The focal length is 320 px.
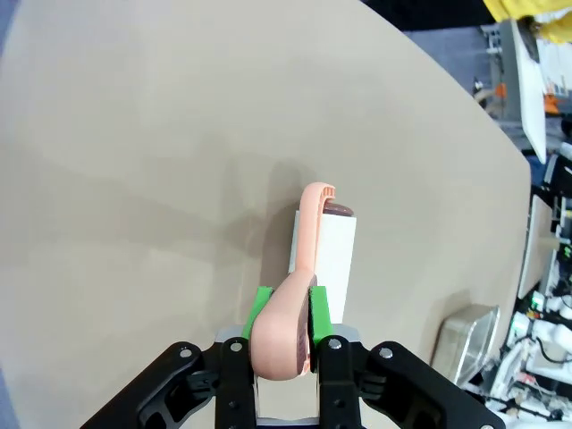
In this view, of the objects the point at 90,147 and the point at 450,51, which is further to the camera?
the point at 450,51

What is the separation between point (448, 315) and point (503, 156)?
382mm

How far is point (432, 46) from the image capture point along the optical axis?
1.971 metres

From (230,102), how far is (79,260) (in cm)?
13.6

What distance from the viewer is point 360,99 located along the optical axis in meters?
0.279

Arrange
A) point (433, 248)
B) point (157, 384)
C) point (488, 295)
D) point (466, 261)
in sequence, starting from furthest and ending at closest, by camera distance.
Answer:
1. point (488, 295)
2. point (466, 261)
3. point (433, 248)
4. point (157, 384)

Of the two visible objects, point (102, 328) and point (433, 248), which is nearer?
point (102, 328)

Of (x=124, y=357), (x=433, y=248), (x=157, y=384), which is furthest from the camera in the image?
(x=433, y=248)

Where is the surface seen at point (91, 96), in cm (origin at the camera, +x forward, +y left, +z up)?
(15.0, 10.8, 6.9)

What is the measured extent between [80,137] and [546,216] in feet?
8.439

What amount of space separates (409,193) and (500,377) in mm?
1989

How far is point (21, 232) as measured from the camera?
0.135 m

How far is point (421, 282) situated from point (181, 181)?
1.071ft

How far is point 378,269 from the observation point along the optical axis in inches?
12.75

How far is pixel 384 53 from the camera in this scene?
29.6 centimetres

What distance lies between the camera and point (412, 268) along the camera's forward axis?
368 millimetres

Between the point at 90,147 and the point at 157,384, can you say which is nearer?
the point at 157,384

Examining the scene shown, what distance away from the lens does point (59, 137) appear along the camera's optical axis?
0.143 meters

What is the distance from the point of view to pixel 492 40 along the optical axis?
2.847 meters

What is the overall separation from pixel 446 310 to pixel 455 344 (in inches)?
2.31

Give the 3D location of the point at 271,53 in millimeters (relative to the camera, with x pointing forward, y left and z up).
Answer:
(217, 10, 122)

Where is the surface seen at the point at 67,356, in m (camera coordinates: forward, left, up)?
(0.155, 0.132, -0.083)

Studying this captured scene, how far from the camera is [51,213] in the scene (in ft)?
0.477
